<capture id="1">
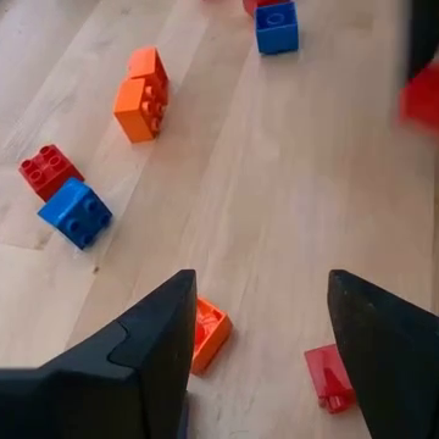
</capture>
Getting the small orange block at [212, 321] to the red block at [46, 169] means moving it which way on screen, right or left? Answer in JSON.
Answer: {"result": "left"}
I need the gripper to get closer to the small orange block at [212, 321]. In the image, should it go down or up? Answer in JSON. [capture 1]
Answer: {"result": "down"}
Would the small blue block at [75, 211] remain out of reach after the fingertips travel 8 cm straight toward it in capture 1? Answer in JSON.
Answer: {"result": true}
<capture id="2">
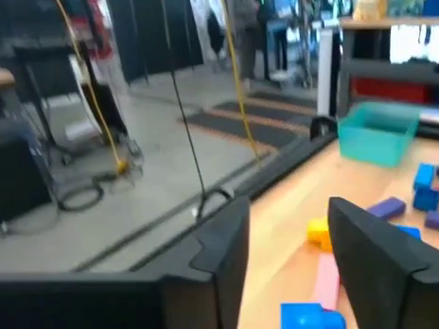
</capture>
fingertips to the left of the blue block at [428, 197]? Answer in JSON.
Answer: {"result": true}
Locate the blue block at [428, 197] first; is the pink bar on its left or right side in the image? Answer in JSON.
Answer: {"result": "left"}
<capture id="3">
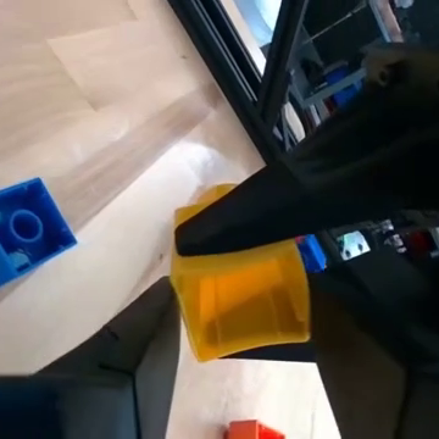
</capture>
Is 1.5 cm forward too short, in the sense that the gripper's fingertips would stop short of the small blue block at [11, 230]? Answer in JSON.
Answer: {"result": true}
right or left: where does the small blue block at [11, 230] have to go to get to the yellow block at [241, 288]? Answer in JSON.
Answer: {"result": "right"}
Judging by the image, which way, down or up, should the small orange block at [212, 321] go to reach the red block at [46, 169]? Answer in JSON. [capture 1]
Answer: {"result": "up"}
